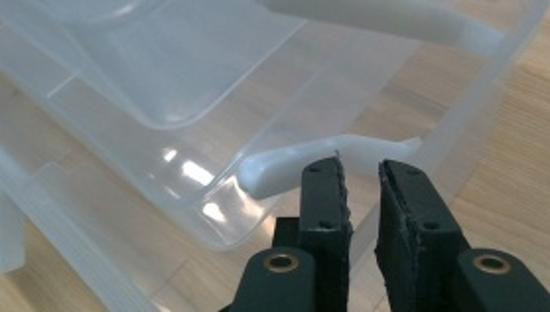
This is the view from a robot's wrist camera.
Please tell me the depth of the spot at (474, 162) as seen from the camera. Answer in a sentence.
The camera sees the spot at (474, 162) at a depth of 21.9 cm.

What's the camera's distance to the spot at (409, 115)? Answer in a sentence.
From the lens, the spot at (409, 115) is about 24.8 cm away.

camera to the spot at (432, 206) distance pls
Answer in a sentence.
From where the picture was taken, the spot at (432, 206) is about 8.1 cm away.

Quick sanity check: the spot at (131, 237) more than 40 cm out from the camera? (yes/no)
no

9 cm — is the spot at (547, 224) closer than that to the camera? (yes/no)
no

